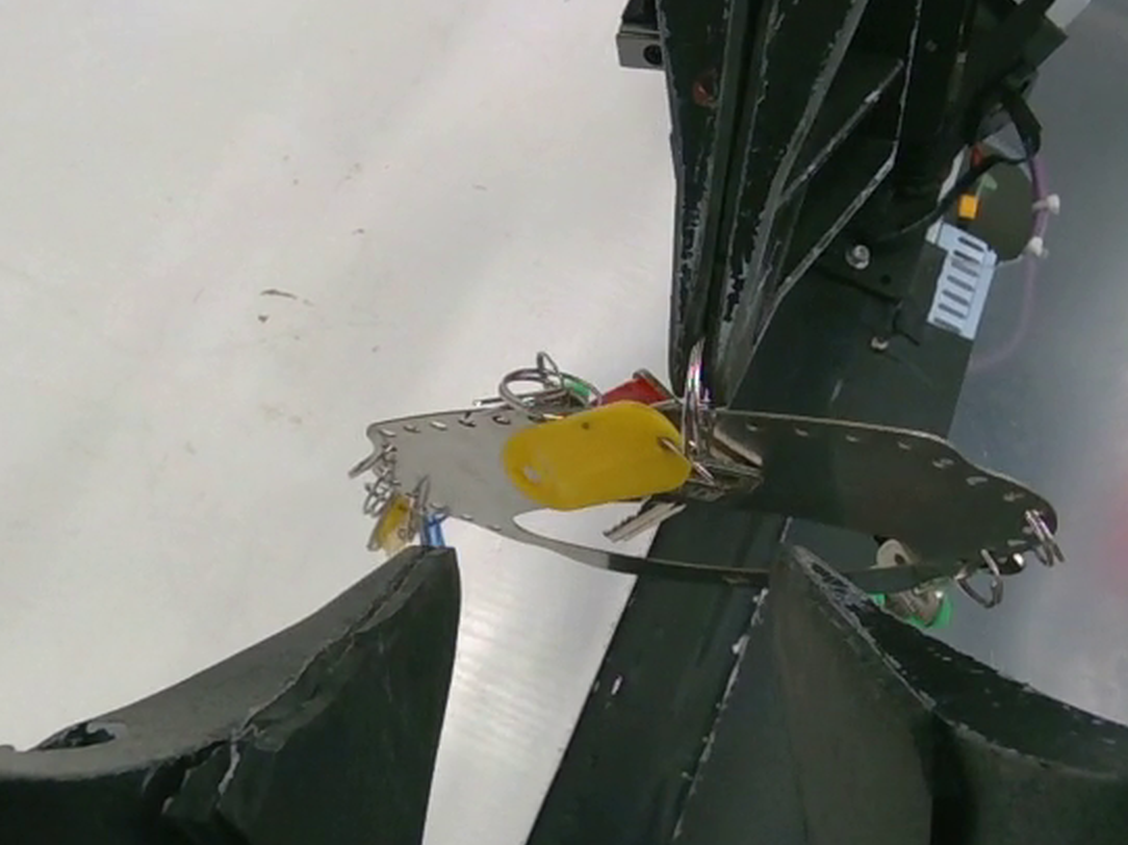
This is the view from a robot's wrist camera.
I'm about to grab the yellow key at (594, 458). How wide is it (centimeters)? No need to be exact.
A grasp on the yellow key at (594, 458) requires a jaw opening of about 2 centimeters.
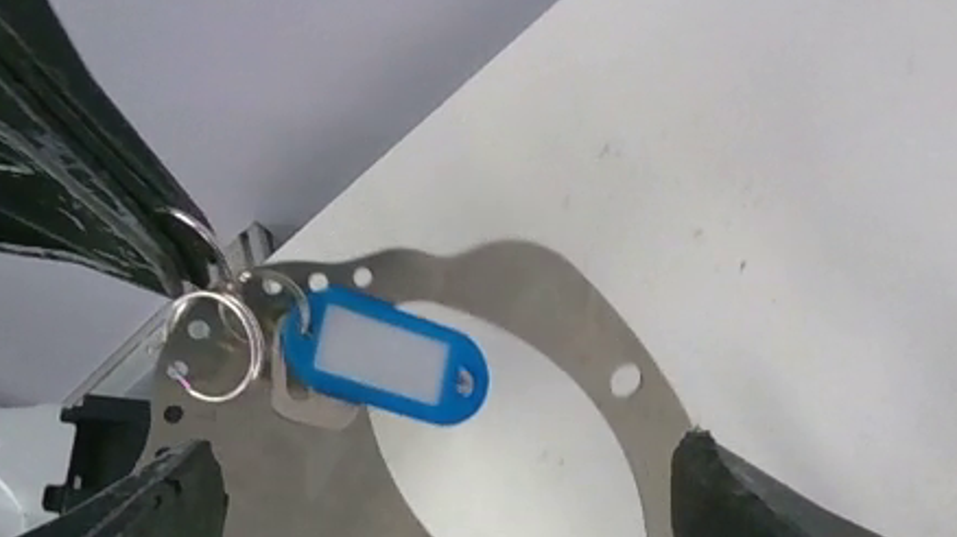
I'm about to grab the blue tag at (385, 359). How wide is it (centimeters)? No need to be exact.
A grasp on the blue tag at (385, 359) requires a jaw opening of about 2 centimeters.
